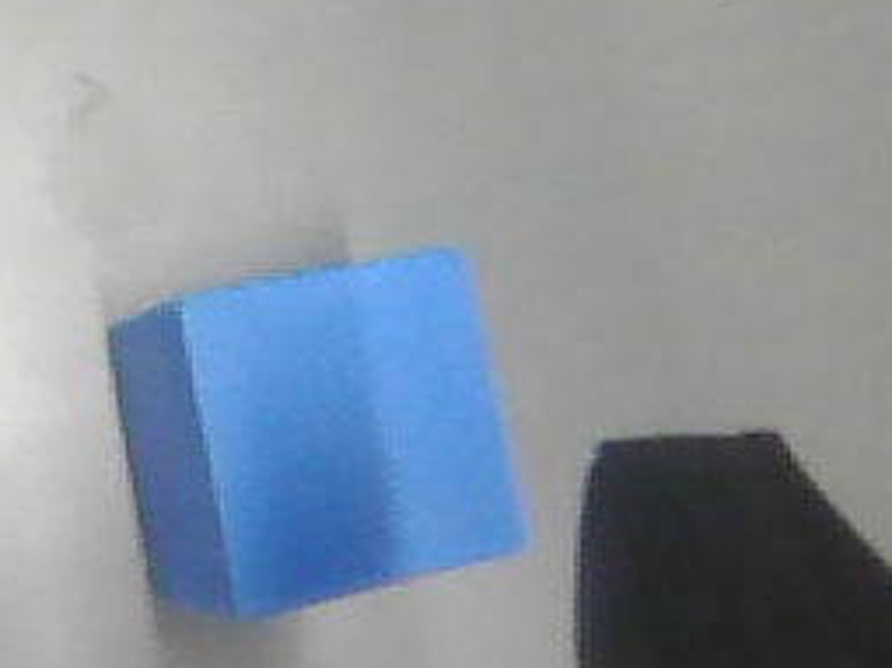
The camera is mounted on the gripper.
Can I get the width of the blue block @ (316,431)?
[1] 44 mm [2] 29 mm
1
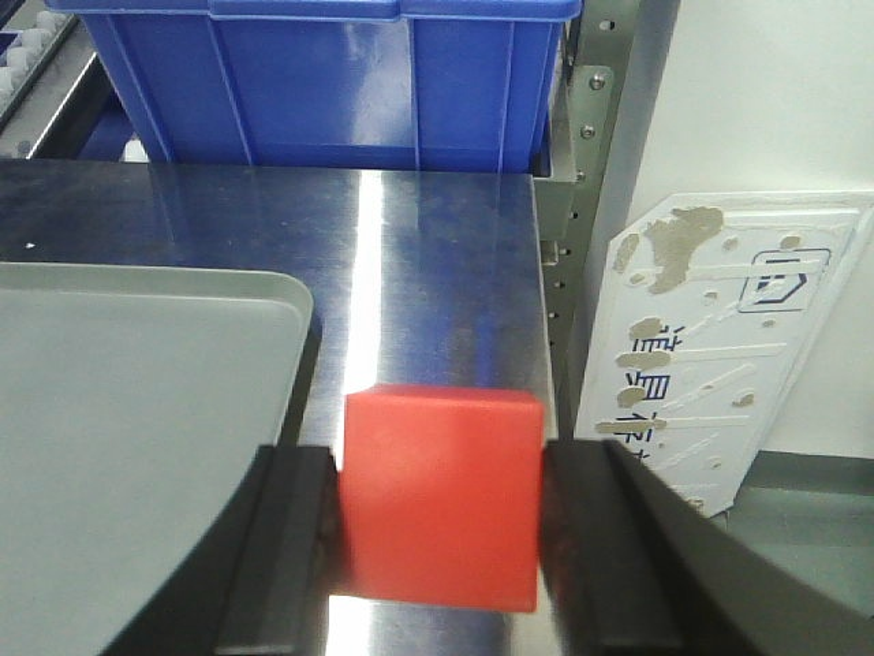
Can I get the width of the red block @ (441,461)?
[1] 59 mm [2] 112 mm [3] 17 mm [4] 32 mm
4
